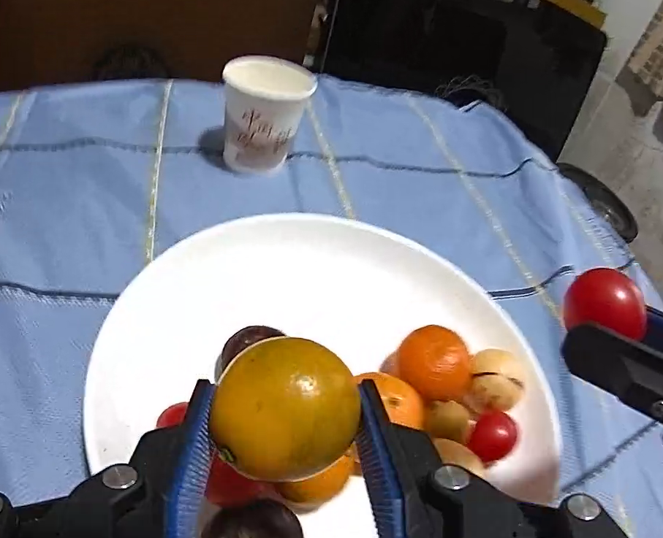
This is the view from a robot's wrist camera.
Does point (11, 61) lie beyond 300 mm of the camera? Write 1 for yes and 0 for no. 1
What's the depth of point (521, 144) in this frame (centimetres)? 53.1 cm
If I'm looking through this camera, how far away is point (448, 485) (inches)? 3.0 in
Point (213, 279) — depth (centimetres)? 25.2 cm
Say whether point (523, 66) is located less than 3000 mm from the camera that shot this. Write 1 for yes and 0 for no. 1
